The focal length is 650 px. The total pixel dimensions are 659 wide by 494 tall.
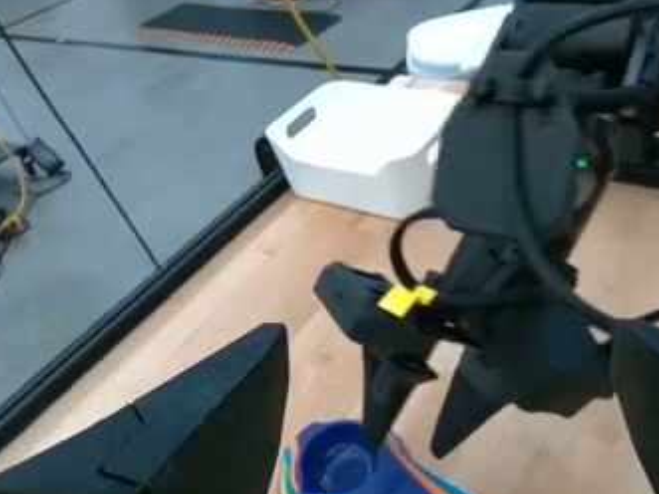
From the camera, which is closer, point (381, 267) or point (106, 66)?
point (381, 267)

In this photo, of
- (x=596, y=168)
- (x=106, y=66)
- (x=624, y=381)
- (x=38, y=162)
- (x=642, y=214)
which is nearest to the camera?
(x=624, y=381)

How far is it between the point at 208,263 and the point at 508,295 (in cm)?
44.8

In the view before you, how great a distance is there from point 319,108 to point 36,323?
1668mm

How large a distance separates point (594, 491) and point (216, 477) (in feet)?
1.301

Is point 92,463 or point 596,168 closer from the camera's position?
point 92,463

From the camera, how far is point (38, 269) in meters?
2.364

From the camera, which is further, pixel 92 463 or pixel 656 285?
pixel 656 285

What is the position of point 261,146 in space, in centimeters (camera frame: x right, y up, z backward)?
(-8.1, 12.4, -80.7)

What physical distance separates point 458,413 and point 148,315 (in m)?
0.370

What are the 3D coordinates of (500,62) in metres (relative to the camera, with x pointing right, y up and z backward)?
(0.070, 0.076, -0.259)

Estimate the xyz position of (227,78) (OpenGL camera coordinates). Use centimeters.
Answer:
(-50.2, 84.9, -332.3)

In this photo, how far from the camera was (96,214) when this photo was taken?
2582 mm

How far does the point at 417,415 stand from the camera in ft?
1.589

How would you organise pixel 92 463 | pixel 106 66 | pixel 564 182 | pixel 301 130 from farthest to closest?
pixel 106 66 > pixel 301 130 > pixel 564 182 > pixel 92 463

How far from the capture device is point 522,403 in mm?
299

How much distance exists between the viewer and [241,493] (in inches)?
3.39

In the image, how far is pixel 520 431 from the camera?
45.1 centimetres

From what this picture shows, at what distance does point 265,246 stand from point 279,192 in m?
0.092

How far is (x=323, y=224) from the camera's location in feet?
2.318

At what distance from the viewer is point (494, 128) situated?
0.256m

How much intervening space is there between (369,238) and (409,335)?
14.25 inches

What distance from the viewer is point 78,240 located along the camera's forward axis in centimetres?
245.5
